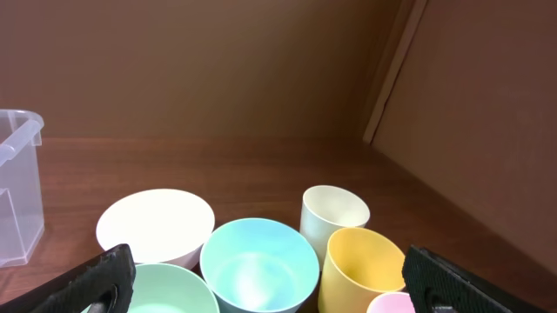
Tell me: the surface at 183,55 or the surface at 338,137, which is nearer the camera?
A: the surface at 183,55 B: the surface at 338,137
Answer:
A
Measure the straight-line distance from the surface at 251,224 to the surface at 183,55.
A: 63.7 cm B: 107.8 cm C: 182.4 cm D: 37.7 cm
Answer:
D
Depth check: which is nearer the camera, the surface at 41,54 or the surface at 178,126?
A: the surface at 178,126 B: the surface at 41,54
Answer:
B
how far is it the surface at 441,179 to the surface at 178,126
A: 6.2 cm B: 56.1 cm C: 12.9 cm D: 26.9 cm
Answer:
B
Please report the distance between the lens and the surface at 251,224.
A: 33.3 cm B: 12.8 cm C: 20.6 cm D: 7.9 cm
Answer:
A
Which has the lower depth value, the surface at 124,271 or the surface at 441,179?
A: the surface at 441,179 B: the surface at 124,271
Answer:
B
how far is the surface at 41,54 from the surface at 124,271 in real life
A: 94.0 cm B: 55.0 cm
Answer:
B
